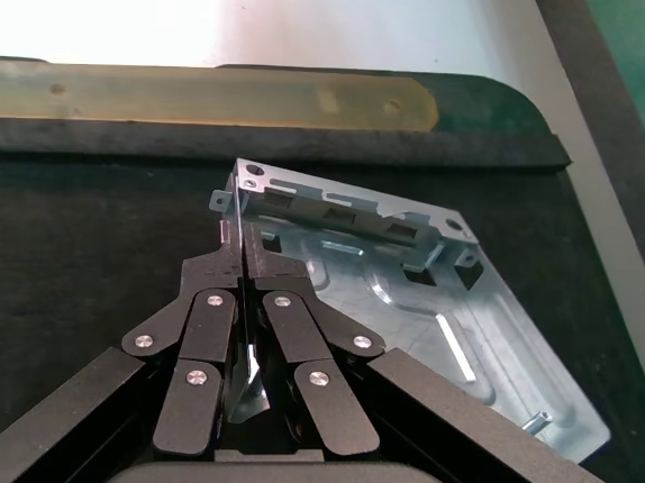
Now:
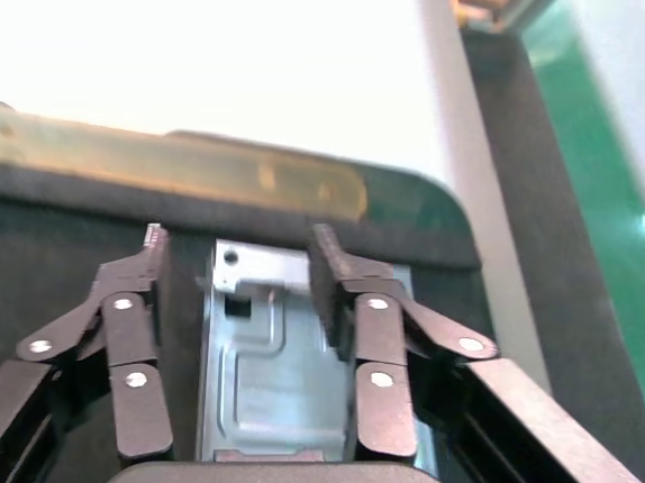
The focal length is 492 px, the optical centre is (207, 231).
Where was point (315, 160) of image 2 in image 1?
[374, 76]
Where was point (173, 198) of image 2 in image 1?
[237, 133]
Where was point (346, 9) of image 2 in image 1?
out of view
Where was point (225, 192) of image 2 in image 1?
[287, 121]
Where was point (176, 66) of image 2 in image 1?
[209, 2]
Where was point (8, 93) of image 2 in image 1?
[45, 54]
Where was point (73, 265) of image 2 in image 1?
[147, 214]
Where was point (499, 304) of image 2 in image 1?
[588, 202]
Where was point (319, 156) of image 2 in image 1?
[378, 72]
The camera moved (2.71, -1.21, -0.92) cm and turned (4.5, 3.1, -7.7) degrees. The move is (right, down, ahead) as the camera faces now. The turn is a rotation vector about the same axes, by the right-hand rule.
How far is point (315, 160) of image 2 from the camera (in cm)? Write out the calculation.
Match in image 1: (374, 76)
Lens distortion: small
Corrected for the turn = (374, 76) rotated by (-4.5, -3.1, 7.7) degrees = (358, 141)
Shift in x = 358 - 315 = 43 px
Pixels from centre = 358 - 207 = 151 px
Depth = (focal length × move right - pixels from centre × move ahead) / shift = (492 × 2.71 - 151 × (-0.92)) / 43 = (1333.32 - (-138.92)) / 43 = 1472.24 / 43 = 34.2 cm
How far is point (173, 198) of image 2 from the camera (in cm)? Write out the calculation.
Match in image 1: (237, 133)
Lens distortion: small
Corrected for the turn = (237, 133) rotated by (-4.5, -3.1, 7.7) degrees = (220, 176)
Shift in x = 220 - 173 = 47 px
Pixels from centre = 220 - 207 = 13 px
Depth = (focal length × move right - pixels from centre × move ahead) / shift = (492 × 2.71 - 13 × (-0.92)) / 47 = (1333.32 - (-11.96)) / 47 = 1345.28 / 47 = 28.6 cm
